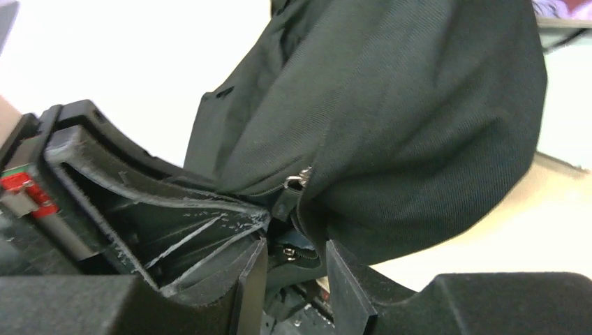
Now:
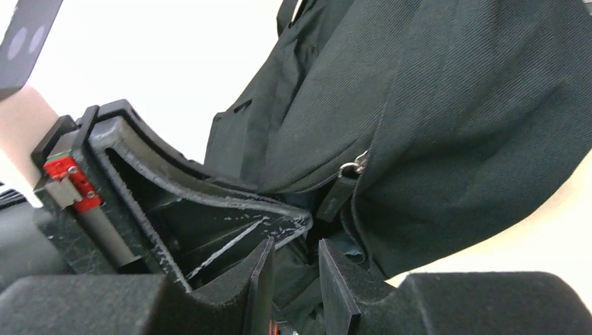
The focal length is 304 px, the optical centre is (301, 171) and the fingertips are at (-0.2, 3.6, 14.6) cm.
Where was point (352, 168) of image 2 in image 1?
[298, 181]
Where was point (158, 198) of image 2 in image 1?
[116, 201]
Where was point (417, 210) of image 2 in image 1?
[363, 218]
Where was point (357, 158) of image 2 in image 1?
[302, 172]
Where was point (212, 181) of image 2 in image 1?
[173, 180]
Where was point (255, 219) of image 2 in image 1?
[214, 215]
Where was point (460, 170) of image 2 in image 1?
[401, 187]
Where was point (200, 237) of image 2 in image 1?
[159, 230]
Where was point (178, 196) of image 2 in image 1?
[134, 200]
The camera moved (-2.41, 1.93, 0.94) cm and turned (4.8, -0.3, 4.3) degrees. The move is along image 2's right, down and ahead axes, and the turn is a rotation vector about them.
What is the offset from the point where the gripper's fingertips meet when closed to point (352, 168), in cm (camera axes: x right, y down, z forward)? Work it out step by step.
In image 1: (298, 181)
Lens distortion: small
Without the rotation = (298, 181) rotated by (-4.8, 0.3, -4.3) degrees = (301, 207)
Disparity in x = 301 - 352 = -51 px
Pixels from centre = 301 - 301 = 0 px
Depth = (focal length · move right - pixels from centre · move ahead) / disparity = (304 · (-2.41) - 0 · 0.94) / (-51) = (-732.64 - 0) / (-51) = -732.64 / (-51) = 14.4 cm
Right of the camera = (x - centre x) · depth / focal length = (352 - 301) · 14.4 / 304 = 2.4 cm
Down from the camera = (y - centre y) · depth / focal length = (168 - 171) · 14.4 / 304 = -0.1 cm
Offset = (right, down, depth) - fingertips = (2.4, -0.1, 14.4) - (-0.2, 3.6, 14.6) = (2.6, -3.7, -0.2) cm
Between the fingers? no
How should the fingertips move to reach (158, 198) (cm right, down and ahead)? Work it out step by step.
In image 1: (116, 201)
Lens distortion: small
Without the rotation = (116, 201) rotated by (-4.8, 0.3, -4.3) degrees = (119, 241)
Disparity in y = 241 - 198 = 43 px
Pixels from centre = 241 - 171 = 70 px
Depth = (focal length · move down - pixels from centre · move ahead) / disparity = (304 · 1.93 - 70 · 0.94) / 43 = (586.72 - 65.8) / 43 = 520.92 / 43 = 12.1 cm
Right of the camera = (x - centre x) · depth / focal length = (158 - 301) · 12.1 / 304 = -5.7 cm
Down from the camera = (y - centre y) · depth / focal length = (198 - 171) · 12.1 / 304 = 1.1 cm
Offset = (right, down, depth) - fingertips = (-5.7, 1.1, 12.1) - (-0.2, 3.6, 14.6) = (-5.5, -2.5, -2.5) cm
Between the fingers? no
